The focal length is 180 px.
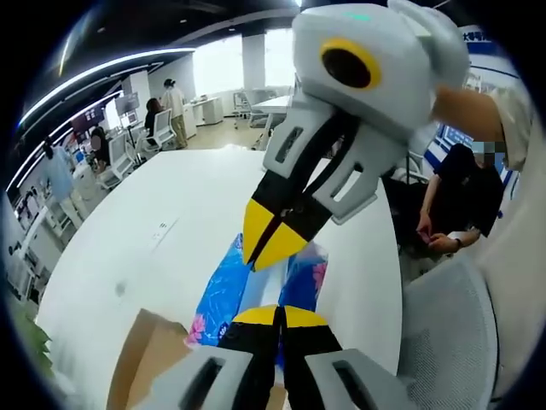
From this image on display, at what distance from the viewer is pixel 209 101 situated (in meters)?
3.24

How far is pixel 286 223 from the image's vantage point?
0.354ft

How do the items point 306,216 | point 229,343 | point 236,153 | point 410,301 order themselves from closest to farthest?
point 229,343 < point 306,216 < point 410,301 < point 236,153

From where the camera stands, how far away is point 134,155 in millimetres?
2022

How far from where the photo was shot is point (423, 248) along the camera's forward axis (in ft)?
2.16

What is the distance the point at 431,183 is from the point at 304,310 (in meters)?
1.08

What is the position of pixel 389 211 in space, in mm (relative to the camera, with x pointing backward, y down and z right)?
(-449, -31, 309)

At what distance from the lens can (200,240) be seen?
385mm

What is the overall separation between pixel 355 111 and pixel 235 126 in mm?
4068

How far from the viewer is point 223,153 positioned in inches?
28.57

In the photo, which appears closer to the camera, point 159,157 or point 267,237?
point 267,237

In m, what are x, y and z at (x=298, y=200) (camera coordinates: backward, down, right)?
(-0.106, -0.013, 0.010)

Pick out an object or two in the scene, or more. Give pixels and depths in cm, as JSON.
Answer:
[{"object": "blue soft pack", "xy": [223, 286], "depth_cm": 12.7}]

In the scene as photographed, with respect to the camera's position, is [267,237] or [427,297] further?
[427,297]

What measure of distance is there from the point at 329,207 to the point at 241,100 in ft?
14.67

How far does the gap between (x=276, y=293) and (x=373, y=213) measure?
0.41 m

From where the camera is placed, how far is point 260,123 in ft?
7.22

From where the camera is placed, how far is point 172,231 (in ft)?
1.33
